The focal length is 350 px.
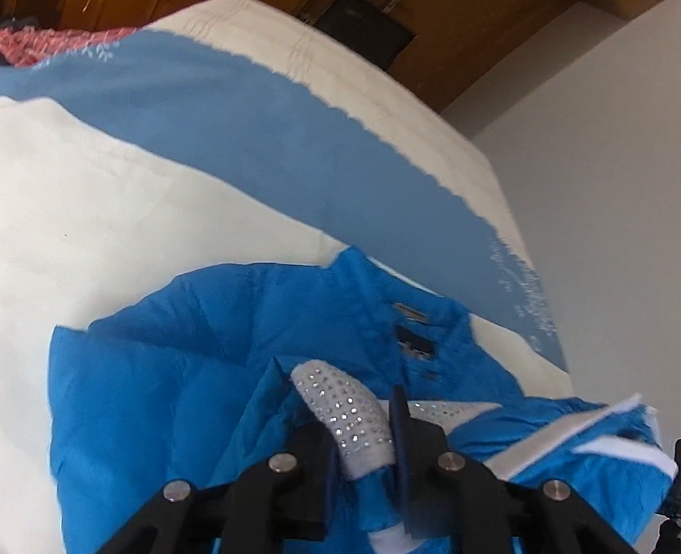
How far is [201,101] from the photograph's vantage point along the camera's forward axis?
322 millimetres

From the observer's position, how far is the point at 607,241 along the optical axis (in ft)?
3.42

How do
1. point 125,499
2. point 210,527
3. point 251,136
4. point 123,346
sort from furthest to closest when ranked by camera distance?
point 251,136 > point 123,346 > point 125,499 > point 210,527

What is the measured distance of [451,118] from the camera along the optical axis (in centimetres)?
232.8

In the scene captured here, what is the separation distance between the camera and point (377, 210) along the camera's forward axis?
0.41m

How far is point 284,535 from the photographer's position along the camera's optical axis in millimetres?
60

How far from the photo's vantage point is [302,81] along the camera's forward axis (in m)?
0.50

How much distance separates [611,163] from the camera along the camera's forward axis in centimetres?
109.9

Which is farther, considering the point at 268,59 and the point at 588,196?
the point at 588,196

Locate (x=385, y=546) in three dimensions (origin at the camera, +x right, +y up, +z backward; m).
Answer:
(0.013, -0.083, -0.082)

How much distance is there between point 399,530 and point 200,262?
0.21m

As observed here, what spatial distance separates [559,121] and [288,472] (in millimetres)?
1998

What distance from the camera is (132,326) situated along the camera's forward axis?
6.36 inches

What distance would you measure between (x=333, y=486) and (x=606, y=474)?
0.558ft

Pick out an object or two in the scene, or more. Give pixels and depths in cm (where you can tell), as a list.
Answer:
- bedspread (56, 198)
- jacket (151, 395): 13.7 cm

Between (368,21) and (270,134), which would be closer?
(270,134)

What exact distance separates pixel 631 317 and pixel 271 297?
1.23 meters

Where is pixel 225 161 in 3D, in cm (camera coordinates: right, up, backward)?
(-10.8, 10.9, -29.8)
